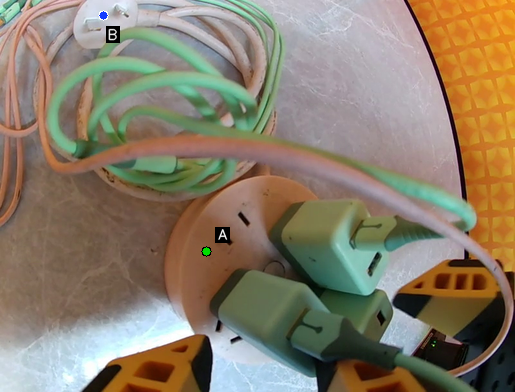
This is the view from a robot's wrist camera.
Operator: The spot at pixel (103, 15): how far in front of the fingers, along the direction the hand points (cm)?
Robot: 6.8 cm.
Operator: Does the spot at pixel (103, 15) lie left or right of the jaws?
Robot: Left, I think.
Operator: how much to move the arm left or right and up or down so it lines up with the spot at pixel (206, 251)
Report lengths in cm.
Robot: Jog 2.4 cm left and 1.6 cm up.
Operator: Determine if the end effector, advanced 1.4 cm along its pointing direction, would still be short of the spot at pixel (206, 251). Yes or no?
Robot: yes
